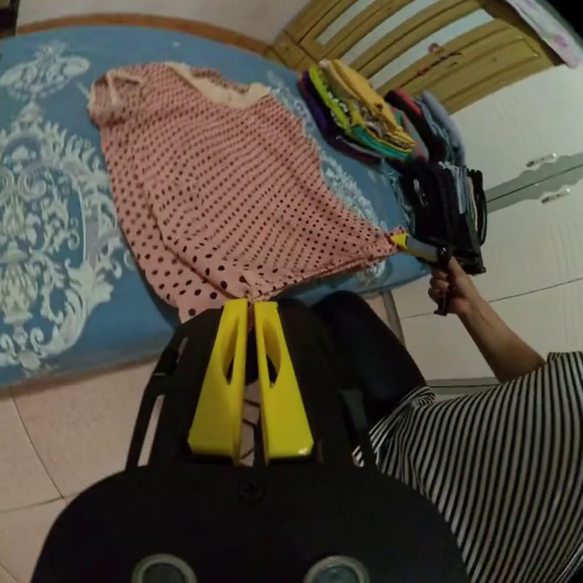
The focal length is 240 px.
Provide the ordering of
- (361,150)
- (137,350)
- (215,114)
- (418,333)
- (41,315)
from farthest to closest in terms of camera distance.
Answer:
(418,333)
(361,150)
(215,114)
(137,350)
(41,315)

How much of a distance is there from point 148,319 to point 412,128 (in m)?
1.526

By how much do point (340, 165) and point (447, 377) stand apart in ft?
5.918

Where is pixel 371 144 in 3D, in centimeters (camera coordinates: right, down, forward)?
(34.5, -60.1, 86.2)

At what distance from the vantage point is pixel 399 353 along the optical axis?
0.547 m

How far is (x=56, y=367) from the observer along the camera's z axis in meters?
0.238

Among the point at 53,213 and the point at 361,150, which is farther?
the point at 361,150

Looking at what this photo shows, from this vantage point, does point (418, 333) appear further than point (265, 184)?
Yes

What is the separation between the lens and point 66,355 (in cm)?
23.9

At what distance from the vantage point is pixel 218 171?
47.4cm

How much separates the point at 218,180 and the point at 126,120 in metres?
0.254

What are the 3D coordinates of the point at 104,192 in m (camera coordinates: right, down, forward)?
(-0.323, -0.187, 0.318)

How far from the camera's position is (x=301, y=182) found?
0.645 m

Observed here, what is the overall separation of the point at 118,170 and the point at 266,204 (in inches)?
12.93

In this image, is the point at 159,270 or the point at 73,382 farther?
the point at 73,382

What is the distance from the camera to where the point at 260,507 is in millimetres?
39

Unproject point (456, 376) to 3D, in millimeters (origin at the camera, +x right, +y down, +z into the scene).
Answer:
(1372, 643, 1614)

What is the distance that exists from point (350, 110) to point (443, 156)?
73.2 centimetres

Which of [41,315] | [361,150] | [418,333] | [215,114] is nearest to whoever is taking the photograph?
[41,315]

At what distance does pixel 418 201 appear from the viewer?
1123mm

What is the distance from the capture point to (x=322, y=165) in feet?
2.562

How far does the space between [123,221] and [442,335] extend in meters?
2.068

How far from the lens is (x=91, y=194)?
0.302m
